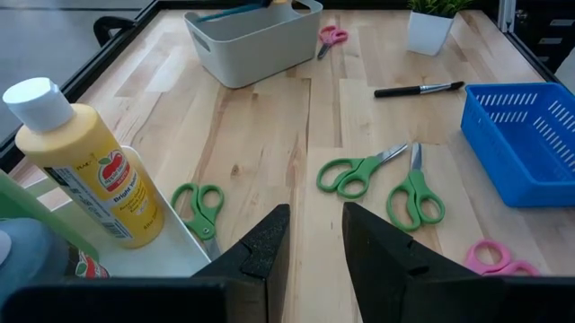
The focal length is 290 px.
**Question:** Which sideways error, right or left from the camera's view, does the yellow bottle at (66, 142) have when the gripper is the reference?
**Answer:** left

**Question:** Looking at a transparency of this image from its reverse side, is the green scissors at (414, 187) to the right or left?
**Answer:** left

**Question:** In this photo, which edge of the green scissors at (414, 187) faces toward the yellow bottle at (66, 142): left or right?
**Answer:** left

